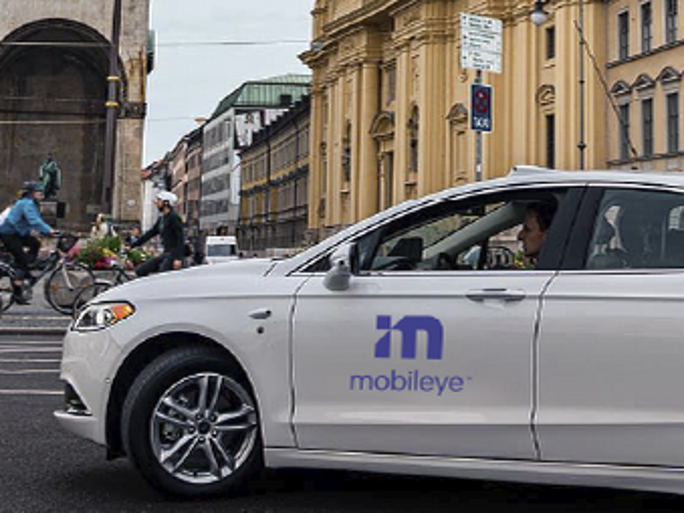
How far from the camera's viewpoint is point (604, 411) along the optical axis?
15.3 ft

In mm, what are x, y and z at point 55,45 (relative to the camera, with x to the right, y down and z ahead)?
(-13357, -10078, 58717)

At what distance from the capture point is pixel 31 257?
667 inches

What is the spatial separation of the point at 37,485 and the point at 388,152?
55997 mm

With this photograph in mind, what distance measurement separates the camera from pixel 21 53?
201ft

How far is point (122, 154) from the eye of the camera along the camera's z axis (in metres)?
58.4

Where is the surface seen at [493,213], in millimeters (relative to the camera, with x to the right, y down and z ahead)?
(683, -194, 5280)

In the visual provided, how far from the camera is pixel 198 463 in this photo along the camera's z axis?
5544 mm

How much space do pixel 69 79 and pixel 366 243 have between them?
191 feet

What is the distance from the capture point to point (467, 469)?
4.96 metres

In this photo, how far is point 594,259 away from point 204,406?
1898mm

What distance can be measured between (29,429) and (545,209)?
3.91 metres

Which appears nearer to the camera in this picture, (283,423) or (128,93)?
(283,423)

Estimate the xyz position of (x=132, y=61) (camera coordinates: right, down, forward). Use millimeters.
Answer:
(-9915, -9448, 59110)

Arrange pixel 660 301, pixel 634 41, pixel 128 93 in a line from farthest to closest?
pixel 128 93 → pixel 634 41 → pixel 660 301

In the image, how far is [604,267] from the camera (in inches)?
189

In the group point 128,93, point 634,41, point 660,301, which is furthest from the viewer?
point 128,93

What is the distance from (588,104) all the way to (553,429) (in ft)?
136

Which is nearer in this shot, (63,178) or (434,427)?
(434,427)

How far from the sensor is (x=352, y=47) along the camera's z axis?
65324 mm

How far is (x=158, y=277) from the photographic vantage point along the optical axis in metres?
5.80

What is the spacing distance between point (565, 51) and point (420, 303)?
4228 cm

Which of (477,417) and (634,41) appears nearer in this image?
(477,417)
